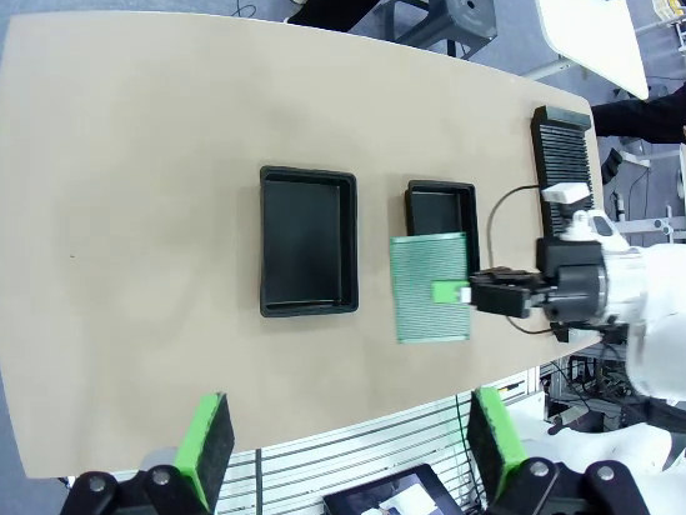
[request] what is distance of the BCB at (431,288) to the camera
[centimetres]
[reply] 47.8 cm
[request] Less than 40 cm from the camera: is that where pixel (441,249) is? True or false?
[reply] false
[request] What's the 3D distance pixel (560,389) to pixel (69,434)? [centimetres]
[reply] 219.3 cm
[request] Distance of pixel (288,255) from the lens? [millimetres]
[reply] 597 mm
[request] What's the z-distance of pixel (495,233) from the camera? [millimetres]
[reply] 782 mm
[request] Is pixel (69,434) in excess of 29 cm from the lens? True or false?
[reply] true
